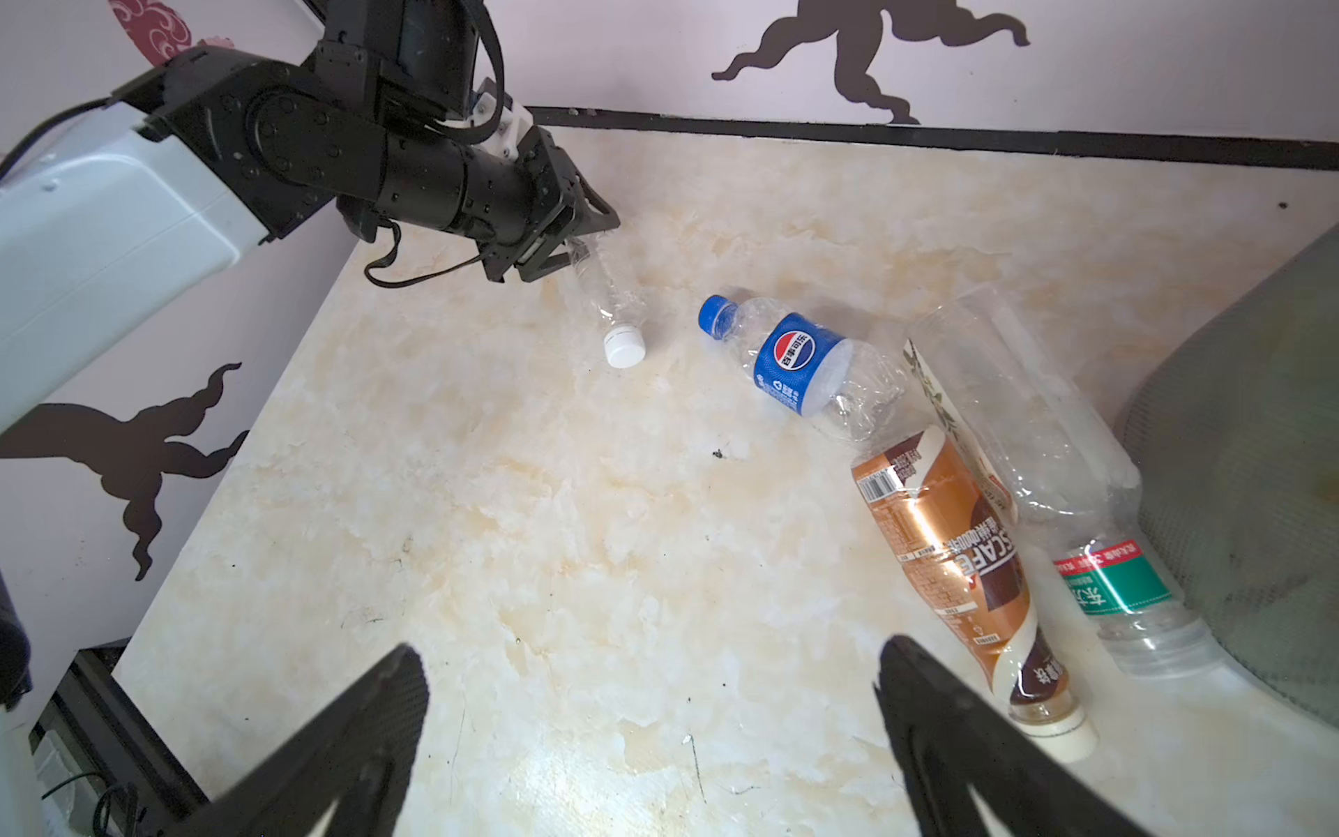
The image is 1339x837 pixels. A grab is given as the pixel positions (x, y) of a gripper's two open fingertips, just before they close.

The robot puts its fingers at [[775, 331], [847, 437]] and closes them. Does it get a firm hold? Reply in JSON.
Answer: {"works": false, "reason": "blocked"}

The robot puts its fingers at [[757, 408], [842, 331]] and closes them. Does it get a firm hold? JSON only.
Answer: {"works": true}

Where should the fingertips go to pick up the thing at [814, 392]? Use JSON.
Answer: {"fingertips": [[814, 438], [842, 331]]}

